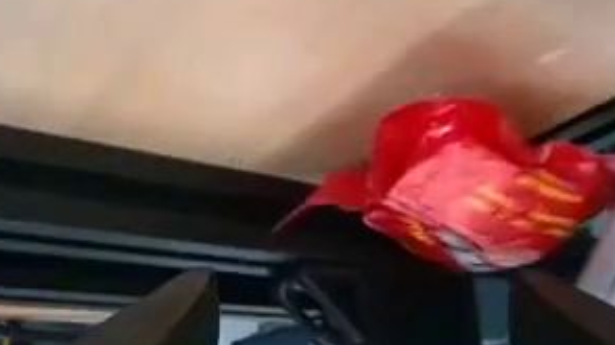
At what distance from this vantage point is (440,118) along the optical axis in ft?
0.426

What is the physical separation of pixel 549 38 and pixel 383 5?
0.034 meters

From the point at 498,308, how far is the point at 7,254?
0.124 meters

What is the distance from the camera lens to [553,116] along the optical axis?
15.2cm

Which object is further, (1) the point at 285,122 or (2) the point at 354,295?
(2) the point at 354,295

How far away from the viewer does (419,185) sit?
13.4cm

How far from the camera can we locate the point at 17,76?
0.398 feet

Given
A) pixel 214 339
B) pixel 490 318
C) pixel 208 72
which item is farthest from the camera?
pixel 490 318

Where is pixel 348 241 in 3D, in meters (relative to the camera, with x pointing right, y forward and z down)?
(0.011, 0.178, 0.018)

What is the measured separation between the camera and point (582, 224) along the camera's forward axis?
0.471 feet

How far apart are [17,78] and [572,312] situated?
3.92 inches

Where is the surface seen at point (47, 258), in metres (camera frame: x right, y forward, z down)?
(-0.066, 0.172, 0.022)

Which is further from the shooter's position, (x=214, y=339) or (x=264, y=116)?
(x=264, y=116)

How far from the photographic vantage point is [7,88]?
0.125 meters

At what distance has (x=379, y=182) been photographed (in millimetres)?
138

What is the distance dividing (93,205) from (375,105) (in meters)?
0.065

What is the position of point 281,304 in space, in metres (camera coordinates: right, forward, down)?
(-0.007, 0.185, 0.036)

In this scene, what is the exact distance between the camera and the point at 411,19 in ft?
0.379

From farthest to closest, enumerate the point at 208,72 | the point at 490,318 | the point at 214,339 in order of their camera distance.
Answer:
the point at 490,318, the point at 208,72, the point at 214,339

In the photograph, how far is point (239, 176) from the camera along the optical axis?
165mm

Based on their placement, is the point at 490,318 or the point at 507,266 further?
the point at 490,318

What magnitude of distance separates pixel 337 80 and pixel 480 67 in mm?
28
